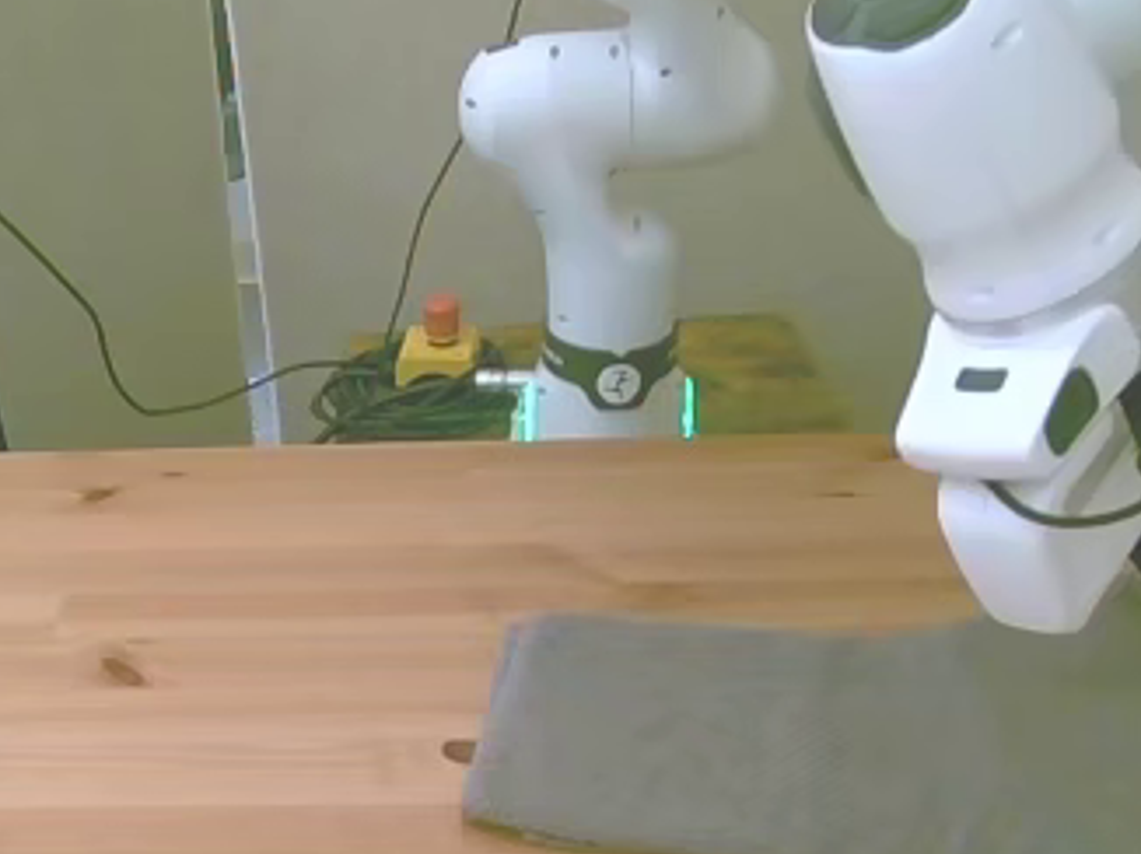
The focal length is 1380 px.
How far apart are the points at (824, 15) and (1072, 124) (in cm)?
9.2
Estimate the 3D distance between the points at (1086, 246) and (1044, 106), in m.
0.057
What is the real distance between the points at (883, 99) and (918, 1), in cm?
3.2
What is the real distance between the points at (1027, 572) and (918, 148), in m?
0.169
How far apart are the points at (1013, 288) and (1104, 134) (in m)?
0.059
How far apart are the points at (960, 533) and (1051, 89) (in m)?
0.171
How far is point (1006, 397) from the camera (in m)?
0.518
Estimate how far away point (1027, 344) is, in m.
0.520
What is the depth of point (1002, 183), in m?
0.480
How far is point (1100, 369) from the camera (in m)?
0.511
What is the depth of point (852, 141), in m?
0.504
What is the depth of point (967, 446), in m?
0.522
